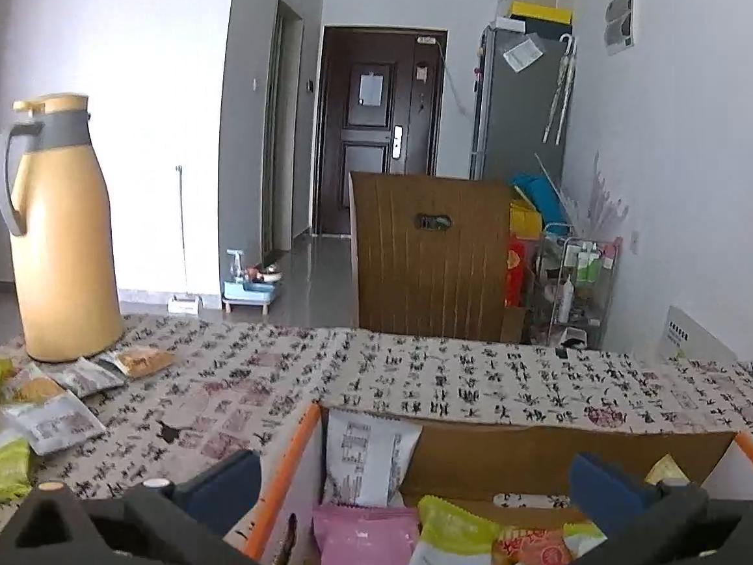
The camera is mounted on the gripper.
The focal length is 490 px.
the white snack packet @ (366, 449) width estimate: 6 centimeters
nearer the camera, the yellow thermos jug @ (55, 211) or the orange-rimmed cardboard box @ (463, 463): The orange-rimmed cardboard box
